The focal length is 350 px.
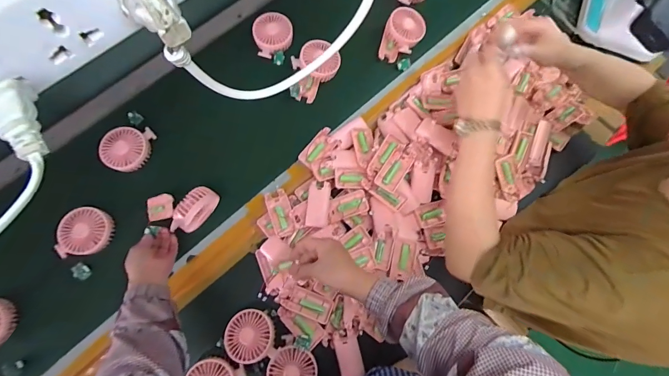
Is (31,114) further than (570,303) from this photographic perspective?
No

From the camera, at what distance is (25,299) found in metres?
0.675

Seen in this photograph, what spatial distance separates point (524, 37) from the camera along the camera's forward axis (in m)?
0.582

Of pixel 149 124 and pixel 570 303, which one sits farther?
pixel 149 124

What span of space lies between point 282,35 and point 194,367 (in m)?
0.710

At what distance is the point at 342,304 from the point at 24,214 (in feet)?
1.997

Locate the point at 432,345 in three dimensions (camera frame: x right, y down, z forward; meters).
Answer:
(0.116, 0.186, 0.422)

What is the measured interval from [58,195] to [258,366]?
0.494 metres

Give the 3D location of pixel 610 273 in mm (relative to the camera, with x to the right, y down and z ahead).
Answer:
(345, 106, 442)

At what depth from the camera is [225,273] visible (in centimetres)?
72.2

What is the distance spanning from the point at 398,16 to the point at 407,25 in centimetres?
2.9

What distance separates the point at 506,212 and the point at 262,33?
2.207 ft

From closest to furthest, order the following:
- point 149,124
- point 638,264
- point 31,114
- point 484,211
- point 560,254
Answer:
point 31,114 → point 638,264 → point 560,254 → point 484,211 → point 149,124

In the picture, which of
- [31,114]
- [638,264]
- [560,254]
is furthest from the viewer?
[560,254]

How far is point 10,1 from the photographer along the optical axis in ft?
0.497

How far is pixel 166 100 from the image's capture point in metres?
0.741

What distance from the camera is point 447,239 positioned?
1.871 feet

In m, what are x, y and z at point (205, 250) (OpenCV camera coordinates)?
(-0.259, 0.124, 0.717)

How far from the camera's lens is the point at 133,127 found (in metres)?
0.746

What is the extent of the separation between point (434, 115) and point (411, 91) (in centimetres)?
8.7

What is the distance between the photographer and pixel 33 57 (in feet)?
0.571

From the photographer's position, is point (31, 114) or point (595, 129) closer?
point (31, 114)

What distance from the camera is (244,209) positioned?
74.5cm
